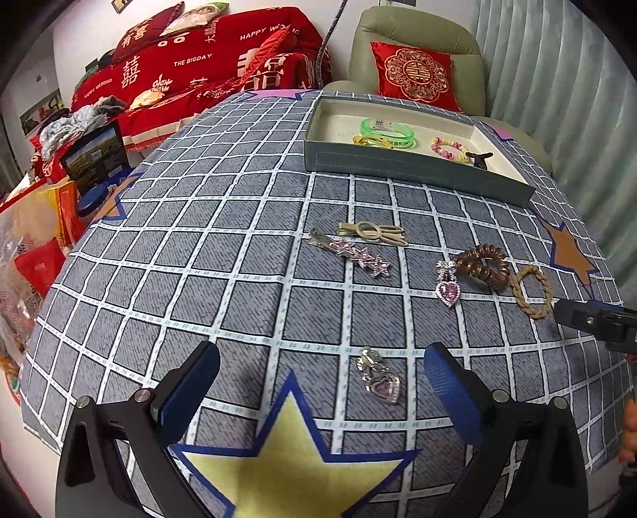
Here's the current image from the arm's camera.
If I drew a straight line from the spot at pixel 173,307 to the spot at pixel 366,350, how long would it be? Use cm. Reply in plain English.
Somewhere around 13.0 centimeters.
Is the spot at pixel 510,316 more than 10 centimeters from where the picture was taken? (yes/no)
yes
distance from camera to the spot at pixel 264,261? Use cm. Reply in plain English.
Approximately 17.1 centimeters.
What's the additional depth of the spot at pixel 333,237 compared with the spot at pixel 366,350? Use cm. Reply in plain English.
Something like 5.3 centimeters.
